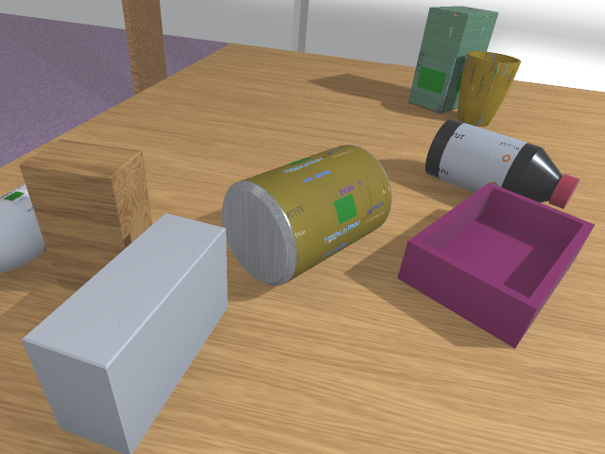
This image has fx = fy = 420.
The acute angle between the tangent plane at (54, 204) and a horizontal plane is 90°.
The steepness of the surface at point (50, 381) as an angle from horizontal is 90°.
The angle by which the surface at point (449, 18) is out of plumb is 0°.
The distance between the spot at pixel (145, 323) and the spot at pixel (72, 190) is 102 mm.
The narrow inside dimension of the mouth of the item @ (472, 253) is 74 mm.
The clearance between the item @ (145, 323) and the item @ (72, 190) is 21 mm.
